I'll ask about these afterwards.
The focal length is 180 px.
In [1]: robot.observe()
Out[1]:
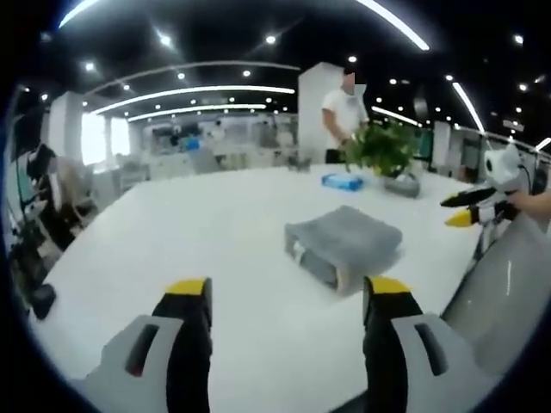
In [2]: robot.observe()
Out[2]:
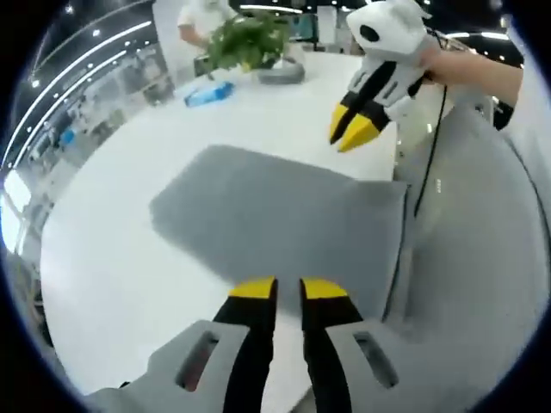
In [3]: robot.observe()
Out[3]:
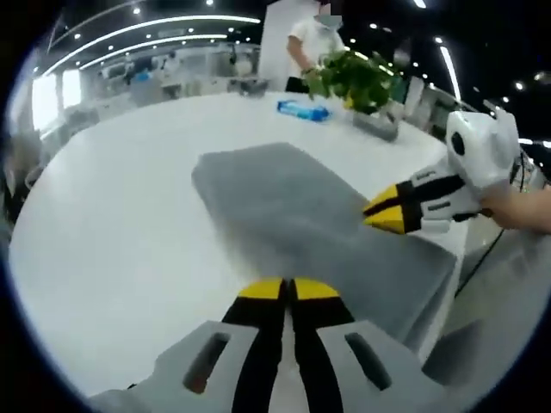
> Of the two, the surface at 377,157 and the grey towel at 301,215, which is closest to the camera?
The grey towel at 301,215.
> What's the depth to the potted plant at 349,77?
Approx. 514 millimetres.
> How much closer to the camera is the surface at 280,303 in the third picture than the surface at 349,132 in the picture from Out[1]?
1604 millimetres.
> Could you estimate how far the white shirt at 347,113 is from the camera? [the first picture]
Approx. 1628 millimetres.
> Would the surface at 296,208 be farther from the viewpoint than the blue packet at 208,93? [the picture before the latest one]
No.
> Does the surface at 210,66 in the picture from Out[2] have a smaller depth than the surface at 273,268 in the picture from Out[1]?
No.
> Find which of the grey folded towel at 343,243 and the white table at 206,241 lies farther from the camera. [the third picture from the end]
The white table.
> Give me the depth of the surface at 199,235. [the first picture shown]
Approx. 385 millimetres.
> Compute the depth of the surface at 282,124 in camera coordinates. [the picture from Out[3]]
Approx. 488 millimetres.
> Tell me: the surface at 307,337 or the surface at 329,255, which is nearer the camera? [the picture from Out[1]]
The surface at 307,337.
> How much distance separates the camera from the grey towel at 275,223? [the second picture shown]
Approx. 224 millimetres.
